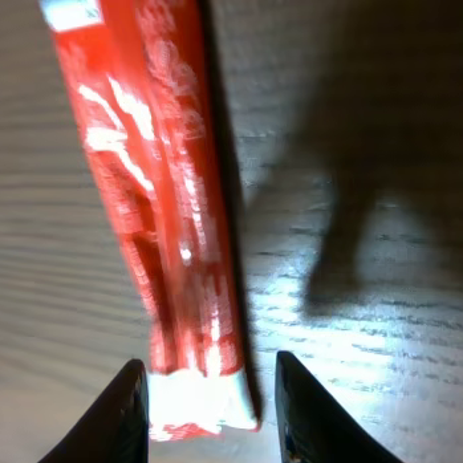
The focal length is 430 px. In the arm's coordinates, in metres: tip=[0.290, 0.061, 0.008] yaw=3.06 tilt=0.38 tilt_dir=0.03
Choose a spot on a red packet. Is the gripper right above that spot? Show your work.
Red packet: at (129, 43)
Going straight down, the gripper lands at: (224, 345)
Error right in the image: about -0.022 m
Error up in the image: about 0.069 m
Image right, in the arm's axes = (cos(yaw), sin(yaw)) = (cos(3.06), sin(3.06)) = (-0.997, 0.082)
Image up, in the arm's axes = (-sin(yaw), cos(yaw)) = (-0.082, -0.997)
Move = error right * image right + error up * image up = -0.022 * (-0.997, 0.082) + 0.069 * (-0.082, -0.997) = (0.016, -0.071) m
Target = tip + move = (0.290, 0.061) + (0.016, -0.071) = (0.306, -0.010) m
Distance to move = sqrt(0.016^2 + (-0.071)^2) = 0.073 m
Lined up (within 0.02 m)? 0.073 >= 0.02, so no
